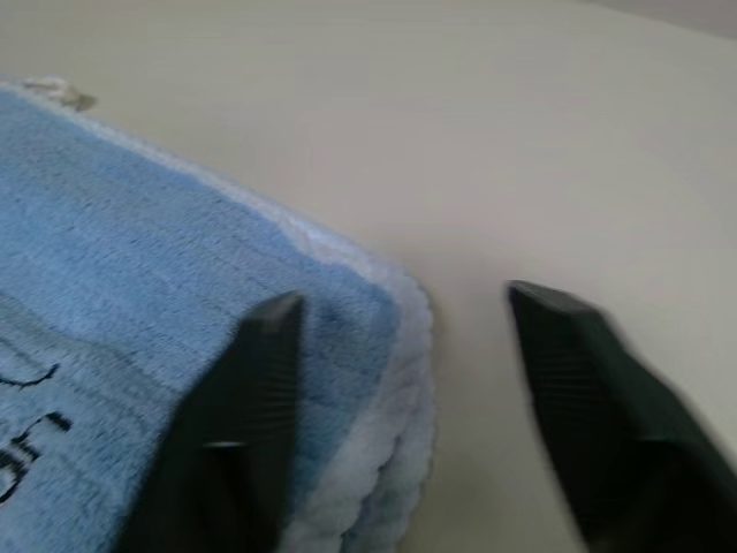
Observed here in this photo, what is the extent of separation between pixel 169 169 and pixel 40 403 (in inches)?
3.14

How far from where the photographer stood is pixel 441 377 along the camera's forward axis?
104mm

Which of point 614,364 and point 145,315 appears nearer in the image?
point 614,364

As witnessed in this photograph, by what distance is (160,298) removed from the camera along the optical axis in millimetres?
117

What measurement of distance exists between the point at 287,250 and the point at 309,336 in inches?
1.05

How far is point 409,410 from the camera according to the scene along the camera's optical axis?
99 mm

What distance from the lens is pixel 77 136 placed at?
0.162 m

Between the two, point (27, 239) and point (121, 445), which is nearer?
point (121, 445)

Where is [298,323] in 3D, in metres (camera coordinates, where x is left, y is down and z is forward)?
(0.014, 0.010, 0.096)

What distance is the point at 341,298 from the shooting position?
0.112 m

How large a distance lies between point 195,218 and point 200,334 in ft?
0.144

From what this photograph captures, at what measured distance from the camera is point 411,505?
8.8cm

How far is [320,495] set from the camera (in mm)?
87

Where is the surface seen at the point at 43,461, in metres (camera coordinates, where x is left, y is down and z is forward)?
(0.067, 0.038, 0.093)

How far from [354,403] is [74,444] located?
2.35 inches

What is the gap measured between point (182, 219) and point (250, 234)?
0.081 ft

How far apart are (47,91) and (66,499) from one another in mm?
181

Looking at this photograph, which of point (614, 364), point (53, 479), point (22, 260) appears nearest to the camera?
point (614, 364)

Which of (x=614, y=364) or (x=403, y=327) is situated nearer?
(x=614, y=364)

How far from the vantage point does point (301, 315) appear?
0.321 ft

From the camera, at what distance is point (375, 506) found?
0.088 metres

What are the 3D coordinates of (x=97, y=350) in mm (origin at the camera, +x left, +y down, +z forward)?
(63, 17, 107)

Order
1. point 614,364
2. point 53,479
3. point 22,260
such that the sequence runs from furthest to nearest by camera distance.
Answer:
point 22,260 > point 53,479 > point 614,364
